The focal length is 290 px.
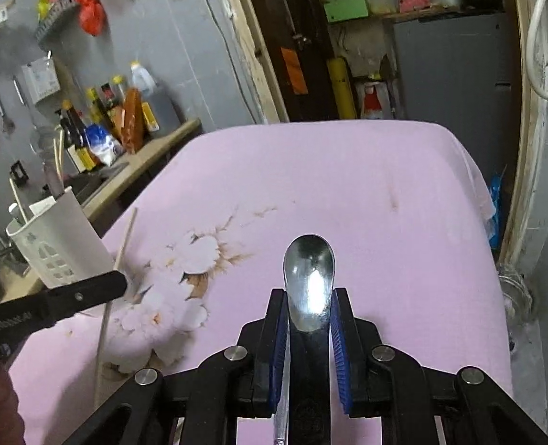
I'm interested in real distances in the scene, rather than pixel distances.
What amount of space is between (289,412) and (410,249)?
0.508 feet

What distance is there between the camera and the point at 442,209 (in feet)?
0.736

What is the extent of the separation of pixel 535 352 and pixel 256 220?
3.182 feet

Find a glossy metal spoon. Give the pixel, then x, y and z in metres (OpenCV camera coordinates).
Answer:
(308, 280), at (0.015, 0.025, 0.124)

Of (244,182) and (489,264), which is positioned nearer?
(489,264)

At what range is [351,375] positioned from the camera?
71mm

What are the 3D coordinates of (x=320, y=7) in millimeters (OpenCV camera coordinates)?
(237, -1250, 1359)

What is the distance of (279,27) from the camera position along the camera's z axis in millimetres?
1165

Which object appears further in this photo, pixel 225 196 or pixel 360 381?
pixel 225 196

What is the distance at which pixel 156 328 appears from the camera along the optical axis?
23.2 cm

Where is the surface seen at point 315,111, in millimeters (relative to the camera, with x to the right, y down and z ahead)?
(204, -566, 1419)

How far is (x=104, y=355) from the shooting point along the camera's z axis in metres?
0.220

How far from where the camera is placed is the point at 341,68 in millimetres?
1479

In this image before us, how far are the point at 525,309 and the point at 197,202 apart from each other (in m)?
0.993

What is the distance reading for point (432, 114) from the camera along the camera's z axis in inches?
35.99

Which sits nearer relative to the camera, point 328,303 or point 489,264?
point 328,303

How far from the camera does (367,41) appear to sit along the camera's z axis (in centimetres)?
156.8

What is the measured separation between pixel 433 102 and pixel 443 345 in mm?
1016
